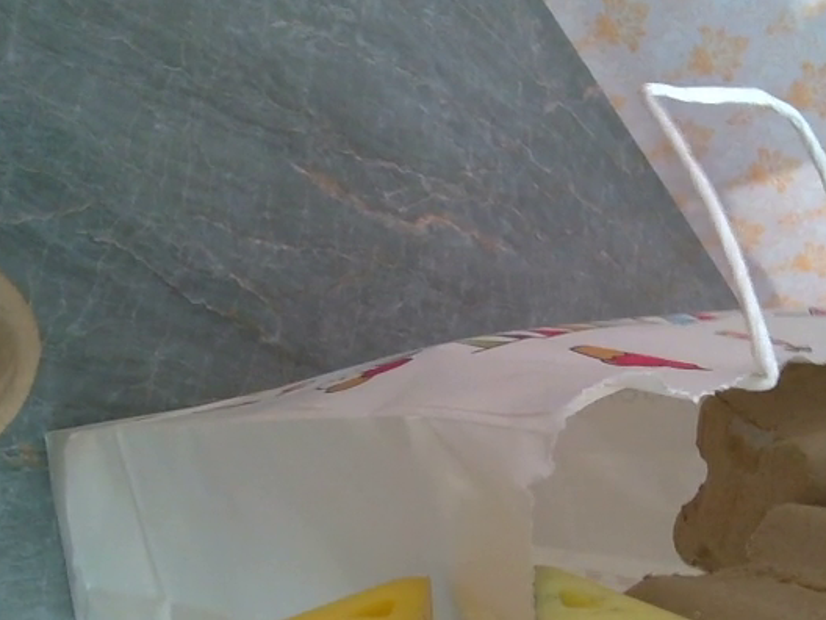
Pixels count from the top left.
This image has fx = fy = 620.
Prompt: Which side edge of the image is the brown cup carrier seen at x=5, y=321 close to, right or left?
Response: left

Prompt: To line up the gripper with the brown cup carrier seen at x=5, y=321, which way, right or left, should the gripper be moved in the camera's view?
Response: left

